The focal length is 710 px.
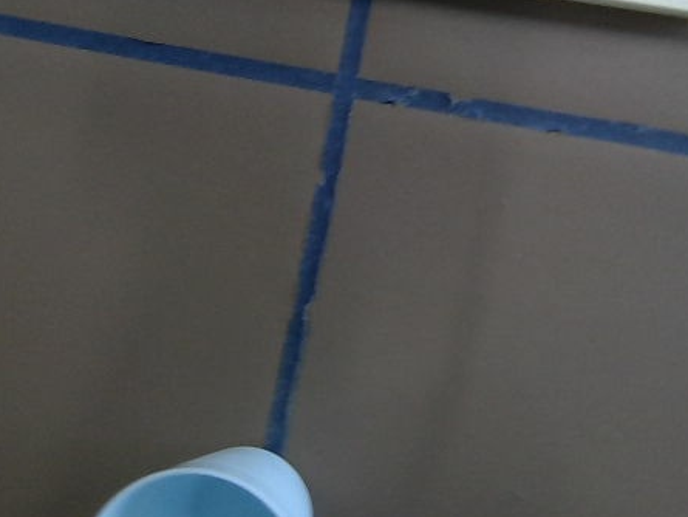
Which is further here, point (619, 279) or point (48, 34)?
point (48, 34)

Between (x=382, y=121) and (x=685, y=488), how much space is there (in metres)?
0.206

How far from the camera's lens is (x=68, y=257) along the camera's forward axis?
334mm

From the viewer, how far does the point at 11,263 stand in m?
0.336

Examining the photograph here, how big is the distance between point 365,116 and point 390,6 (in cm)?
5.3

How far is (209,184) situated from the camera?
1.082 ft

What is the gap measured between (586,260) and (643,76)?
8.8 cm

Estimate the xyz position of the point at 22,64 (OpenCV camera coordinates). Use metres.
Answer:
(-0.153, -0.092, 0.340)

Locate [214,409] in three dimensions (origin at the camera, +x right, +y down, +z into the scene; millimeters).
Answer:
(-58, 67, 325)

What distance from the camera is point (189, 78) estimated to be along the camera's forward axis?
1.091 ft

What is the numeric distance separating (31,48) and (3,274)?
0.353 ft

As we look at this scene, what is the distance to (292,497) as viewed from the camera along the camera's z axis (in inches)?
10.96

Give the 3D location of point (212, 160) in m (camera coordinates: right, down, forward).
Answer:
(-0.061, -0.045, 0.330)

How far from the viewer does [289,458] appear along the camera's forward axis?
0.322 meters

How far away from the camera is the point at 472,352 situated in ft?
1.039

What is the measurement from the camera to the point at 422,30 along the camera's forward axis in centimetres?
32.4

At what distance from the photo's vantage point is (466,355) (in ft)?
1.040

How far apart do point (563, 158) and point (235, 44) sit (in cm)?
16.0

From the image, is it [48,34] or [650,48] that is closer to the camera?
[650,48]

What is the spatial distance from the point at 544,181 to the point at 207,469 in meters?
0.186

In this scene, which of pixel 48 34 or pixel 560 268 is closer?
pixel 560 268
